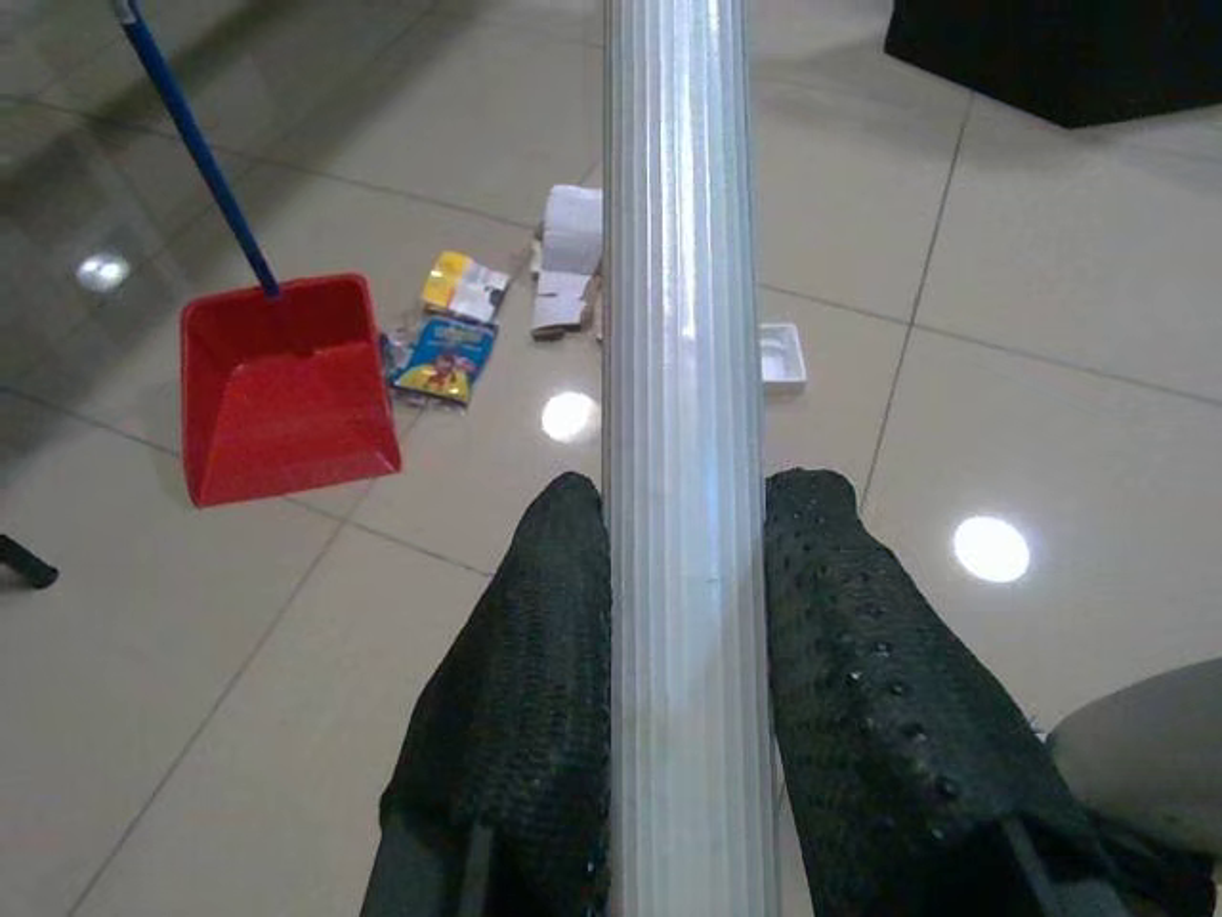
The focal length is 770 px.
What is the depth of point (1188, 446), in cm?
98.0
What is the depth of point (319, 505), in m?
0.948
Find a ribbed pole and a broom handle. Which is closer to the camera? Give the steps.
Ribbed pole: at (694, 845), depth ≈ 7.5 cm
Broom handle: at (138, 33), depth ≈ 72.7 cm
Depths: 7.5 < 72.7
Closer to the camera: ribbed pole
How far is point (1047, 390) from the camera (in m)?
1.036
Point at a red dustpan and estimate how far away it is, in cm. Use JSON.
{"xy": [316, 419], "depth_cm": 101.5}
